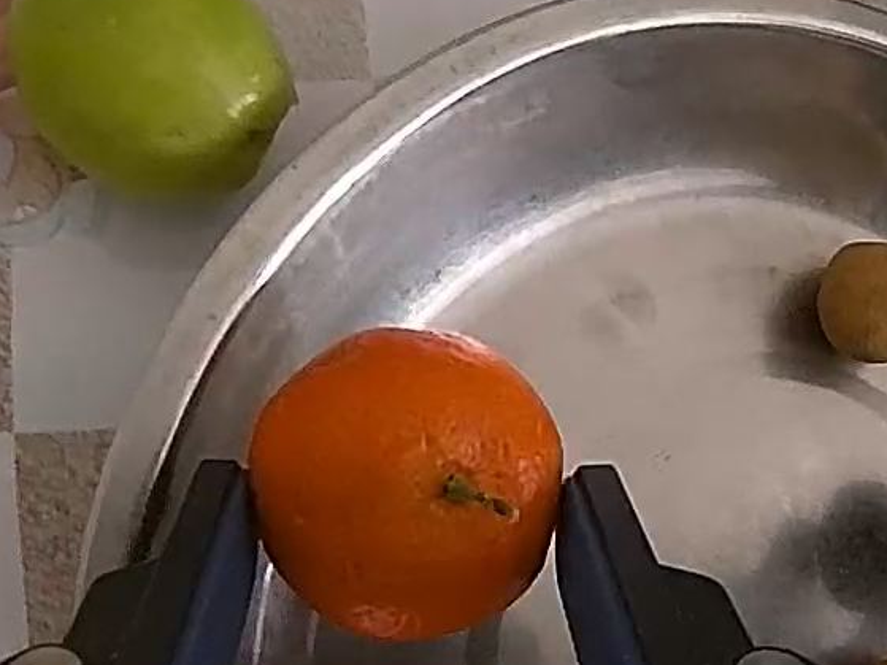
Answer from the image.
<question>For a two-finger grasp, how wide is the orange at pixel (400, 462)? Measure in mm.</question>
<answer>About 37 millimetres.</answer>
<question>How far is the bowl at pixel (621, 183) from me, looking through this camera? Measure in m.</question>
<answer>About 0.173 metres.</answer>
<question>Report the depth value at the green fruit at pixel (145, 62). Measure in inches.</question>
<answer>About 5.4 inches.</answer>
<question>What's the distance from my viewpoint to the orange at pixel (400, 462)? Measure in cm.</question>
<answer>About 10.6 centimetres.</answer>
